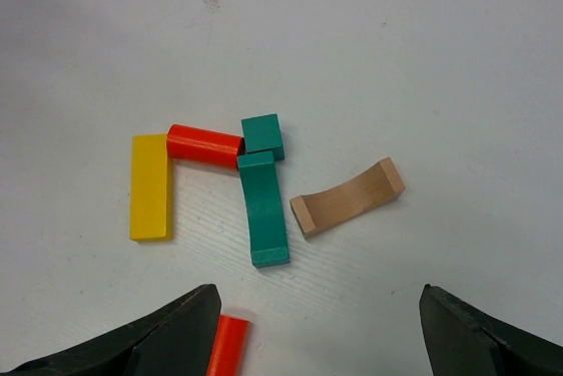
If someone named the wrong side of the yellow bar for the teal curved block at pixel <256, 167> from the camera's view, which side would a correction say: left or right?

right

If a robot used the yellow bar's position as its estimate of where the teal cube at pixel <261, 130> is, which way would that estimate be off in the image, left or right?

left

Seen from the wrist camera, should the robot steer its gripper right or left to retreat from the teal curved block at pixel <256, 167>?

right

